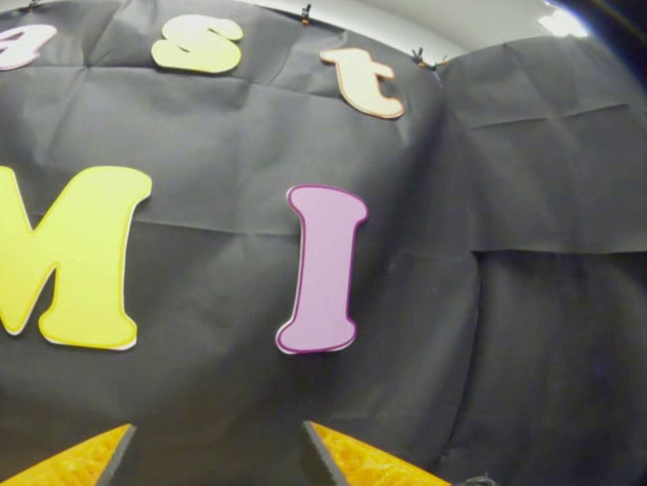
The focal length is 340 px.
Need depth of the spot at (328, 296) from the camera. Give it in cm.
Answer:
57.2 cm
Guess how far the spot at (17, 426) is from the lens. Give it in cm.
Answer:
28.2 cm
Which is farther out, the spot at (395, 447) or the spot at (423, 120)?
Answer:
the spot at (423, 120)
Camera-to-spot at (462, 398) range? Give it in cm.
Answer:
71.1 cm
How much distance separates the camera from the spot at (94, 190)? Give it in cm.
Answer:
42.0 cm
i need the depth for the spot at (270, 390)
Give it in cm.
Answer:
51.0 cm
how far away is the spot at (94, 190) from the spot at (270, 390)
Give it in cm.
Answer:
48.8 cm
